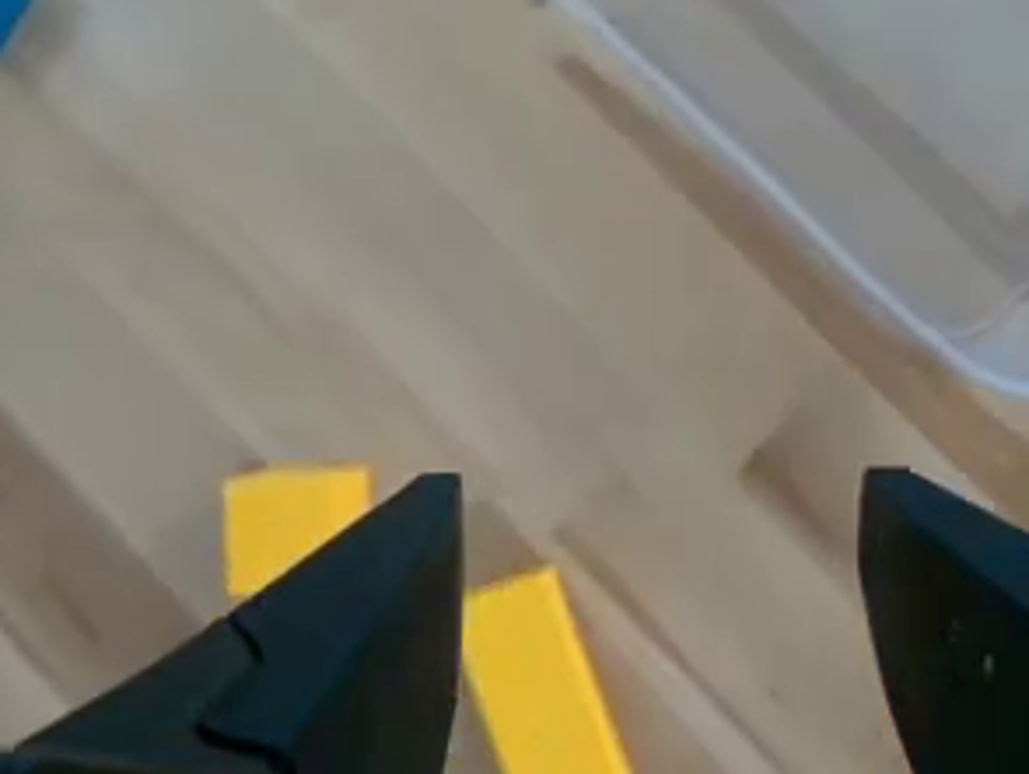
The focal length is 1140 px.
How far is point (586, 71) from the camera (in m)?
0.32
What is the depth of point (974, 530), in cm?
9.0
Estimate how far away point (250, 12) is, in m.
0.32
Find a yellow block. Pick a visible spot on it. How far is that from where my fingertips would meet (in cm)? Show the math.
Where the fingertips would meet: at (680, 515), depth ≈ 10.9 cm
Yellow block: at (533, 688), depth ≈ 29.5 cm
Forward = object depth − fingertip depth = 29.5 − 10.9 = 18.6 cm
Right of the fingertips ≈ -2.0 cm
Down from the fingertips ≈ 7.6 cm
Total distance = √(forward² + right² + down²) = √(18.6² + (-2.0)² + 7.6²) = 20.2 cm
